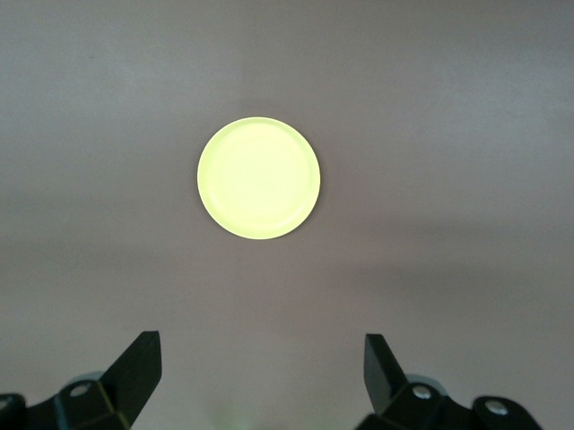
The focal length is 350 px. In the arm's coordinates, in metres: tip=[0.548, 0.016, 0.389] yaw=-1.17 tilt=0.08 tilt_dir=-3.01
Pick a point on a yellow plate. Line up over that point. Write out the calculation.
Yellow plate: pixel (257, 170)
Where the gripper would land: (285, 206)
Error right in the image: about -0.042 m
Error up in the image: about 0.056 m
Image right, in the arm's axes = (cos(yaw), sin(yaw)) = (cos(-1.17), sin(-1.17)) = (0.390, -0.921)
Image up, in the arm's axes = (-sin(yaw), cos(yaw)) = (0.921, 0.390)
Move = error right * image right + error up * image up = -0.042 * (0.390, -0.921) + 0.056 * (0.921, 0.390) = (0.035, 0.061) m
Goal = tip + move = (0.548, 0.016) + (0.035, 0.061) = (0.583, 0.077) m
Length of the move = sqrt(0.035^2 + 0.061^2) = 0.070 m
Lined up already (within 0.02 m)? 0.070 >= 0.02, so no
